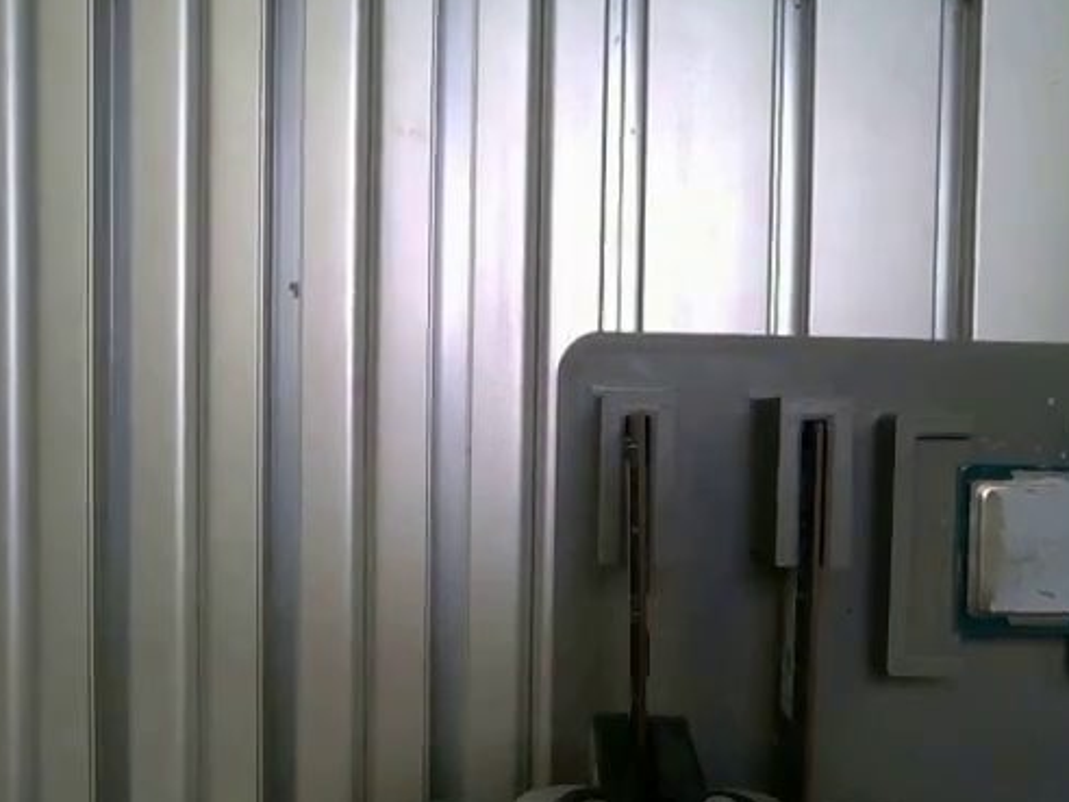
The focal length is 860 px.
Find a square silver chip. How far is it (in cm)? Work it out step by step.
Pixel: (1041, 544)
Endpoints: (1041, 472), (1041, 622)
Span in the image = 622 − 472 = 150 px
Real span ≈ 3.3 cm
Distance from the camera = focal length × real span / span in the image = 860 × 3.3 / 150 = 18.9 cm
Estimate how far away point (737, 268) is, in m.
0.200
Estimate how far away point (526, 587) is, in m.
0.202
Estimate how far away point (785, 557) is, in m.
0.175
